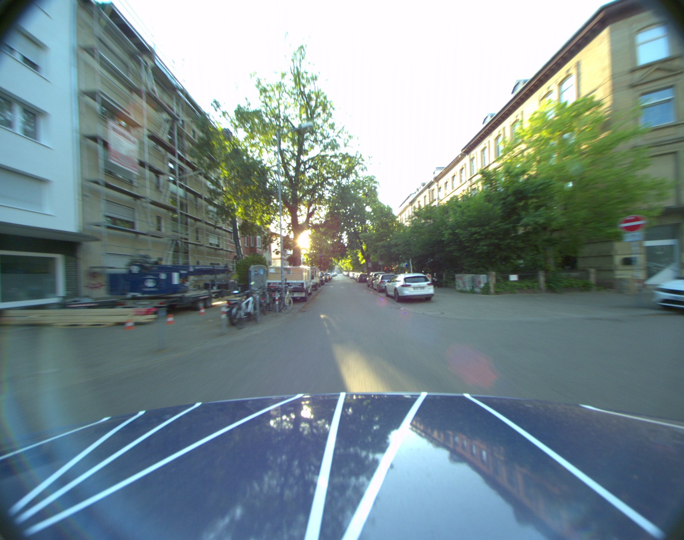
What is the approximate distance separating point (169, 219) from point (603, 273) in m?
27.4

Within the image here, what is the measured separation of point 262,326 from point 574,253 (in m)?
16.0

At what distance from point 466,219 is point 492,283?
3.81 metres

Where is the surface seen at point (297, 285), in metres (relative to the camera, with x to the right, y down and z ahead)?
(-2.45, 0.69, 12.90)

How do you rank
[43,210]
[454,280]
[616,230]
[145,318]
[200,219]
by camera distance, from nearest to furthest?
[145,318] < [43,210] < [616,230] < [454,280] < [200,219]

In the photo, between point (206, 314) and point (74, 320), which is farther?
point (206, 314)

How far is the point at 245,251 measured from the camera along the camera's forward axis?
1198 inches

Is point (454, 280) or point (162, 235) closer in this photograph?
point (162, 235)

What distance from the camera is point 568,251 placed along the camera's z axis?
1303cm

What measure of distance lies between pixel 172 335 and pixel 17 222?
7.82m

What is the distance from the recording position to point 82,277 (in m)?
11.0

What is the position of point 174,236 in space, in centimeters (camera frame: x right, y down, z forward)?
(-1215, -262, 1725)

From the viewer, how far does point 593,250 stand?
1427 cm

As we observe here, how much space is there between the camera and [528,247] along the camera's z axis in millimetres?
12464

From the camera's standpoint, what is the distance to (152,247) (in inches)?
597

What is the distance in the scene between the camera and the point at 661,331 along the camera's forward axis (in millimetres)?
6233

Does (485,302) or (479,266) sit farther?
(479,266)

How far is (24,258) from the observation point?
898 cm

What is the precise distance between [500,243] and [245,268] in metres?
17.5

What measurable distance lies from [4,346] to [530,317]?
15567 millimetres

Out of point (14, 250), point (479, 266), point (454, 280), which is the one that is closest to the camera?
point (14, 250)

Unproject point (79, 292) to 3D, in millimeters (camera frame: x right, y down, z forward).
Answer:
(-11828, 876, 10746)

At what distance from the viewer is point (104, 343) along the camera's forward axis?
6.53m
